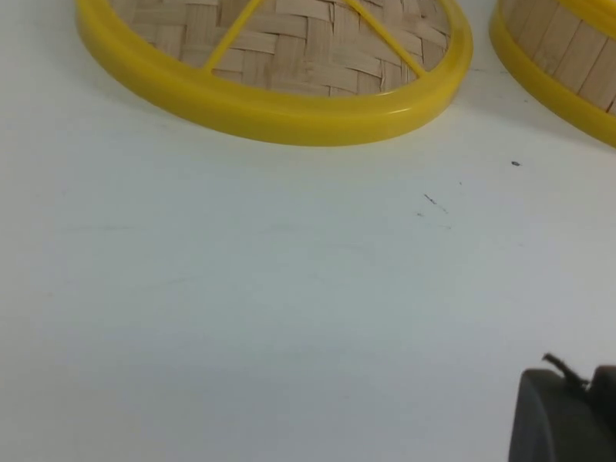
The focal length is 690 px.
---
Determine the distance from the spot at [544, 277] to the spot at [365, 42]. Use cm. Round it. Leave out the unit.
14
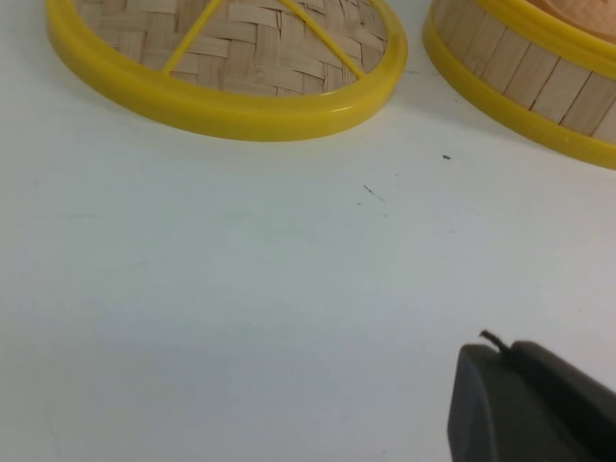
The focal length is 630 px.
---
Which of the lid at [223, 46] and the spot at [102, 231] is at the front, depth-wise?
spot at [102, 231]
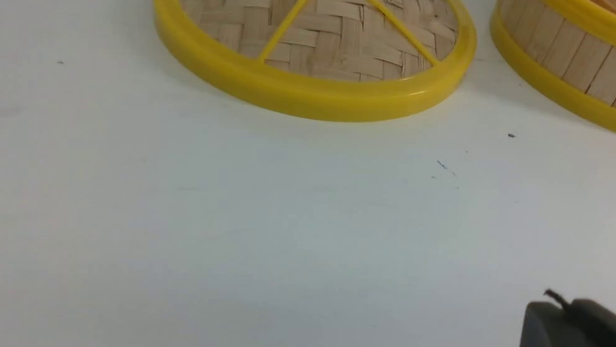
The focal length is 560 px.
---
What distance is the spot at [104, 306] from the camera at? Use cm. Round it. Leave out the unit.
21
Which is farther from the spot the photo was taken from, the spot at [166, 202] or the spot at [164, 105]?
spot at [164, 105]
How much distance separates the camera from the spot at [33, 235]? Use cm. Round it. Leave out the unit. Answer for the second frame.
24
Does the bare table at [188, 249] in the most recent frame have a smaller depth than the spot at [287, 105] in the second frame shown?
yes
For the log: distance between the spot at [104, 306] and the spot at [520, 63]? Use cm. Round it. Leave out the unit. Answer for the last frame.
31
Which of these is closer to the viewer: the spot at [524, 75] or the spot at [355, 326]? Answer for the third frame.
spot at [355, 326]
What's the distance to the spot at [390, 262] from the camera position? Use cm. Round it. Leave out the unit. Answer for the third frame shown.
25
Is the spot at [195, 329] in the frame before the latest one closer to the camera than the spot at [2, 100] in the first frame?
yes
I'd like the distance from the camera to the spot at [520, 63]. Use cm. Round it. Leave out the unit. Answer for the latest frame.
38
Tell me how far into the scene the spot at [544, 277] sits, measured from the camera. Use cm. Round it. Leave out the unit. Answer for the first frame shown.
29
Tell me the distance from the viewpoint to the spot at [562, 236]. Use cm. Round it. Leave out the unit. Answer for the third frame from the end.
31
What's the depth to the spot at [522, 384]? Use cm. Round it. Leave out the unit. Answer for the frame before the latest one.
10
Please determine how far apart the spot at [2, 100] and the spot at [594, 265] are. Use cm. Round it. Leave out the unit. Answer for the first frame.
26
